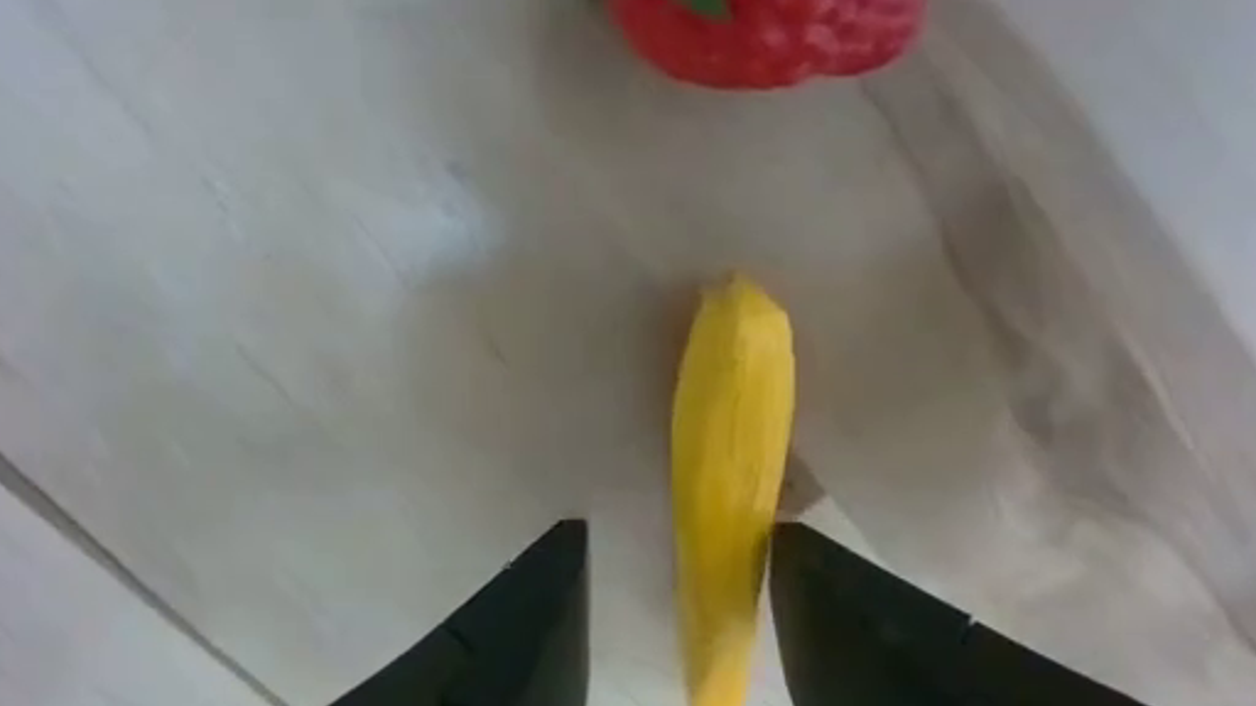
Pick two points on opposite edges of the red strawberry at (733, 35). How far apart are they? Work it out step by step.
True size ≈ 3.0 cm
Opposite edges: (624, 35), (916, 35)
Size in the image = 916 − 624 = 292 px
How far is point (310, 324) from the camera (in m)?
0.11
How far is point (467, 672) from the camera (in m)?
0.06
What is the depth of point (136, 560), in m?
0.12
